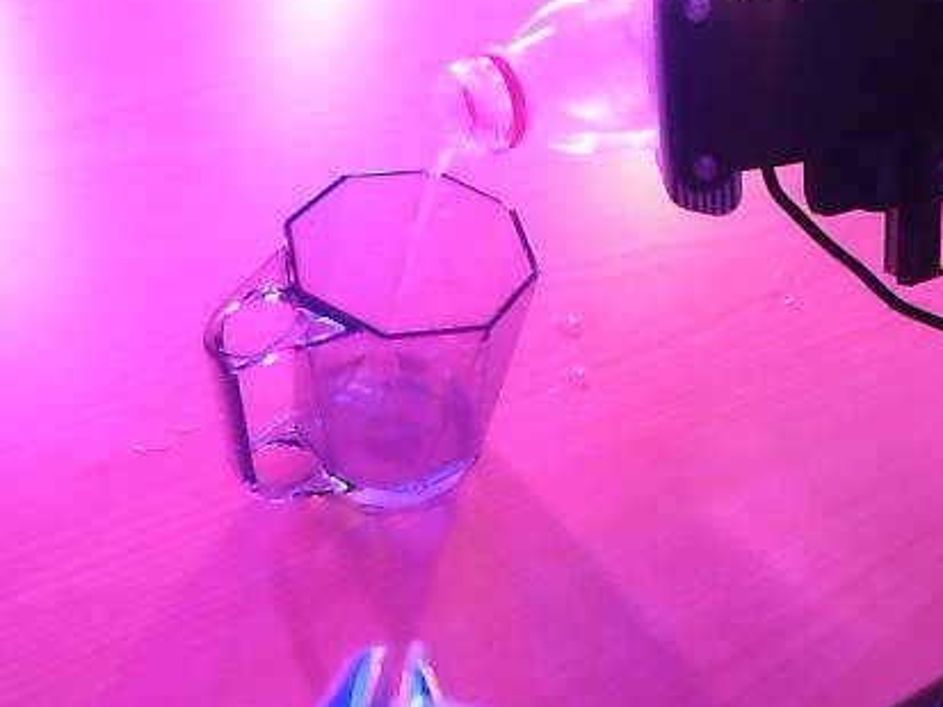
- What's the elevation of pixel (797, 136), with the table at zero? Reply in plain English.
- Its height is 178 mm.
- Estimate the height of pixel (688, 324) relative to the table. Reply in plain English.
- It's 0 mm up.
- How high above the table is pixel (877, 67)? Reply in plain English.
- It's 196 mm up.
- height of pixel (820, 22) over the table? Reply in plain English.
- Its height is 205 mm.
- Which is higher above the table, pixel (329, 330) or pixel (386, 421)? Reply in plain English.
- It's pixel (329, 330).
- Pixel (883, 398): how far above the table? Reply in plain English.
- Its height is 0 mm.
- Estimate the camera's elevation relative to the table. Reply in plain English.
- The camera is at 323 mm.
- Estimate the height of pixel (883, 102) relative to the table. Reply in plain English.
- It's 188 mm up.
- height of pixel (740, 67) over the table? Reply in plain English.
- It's 193 mm up.
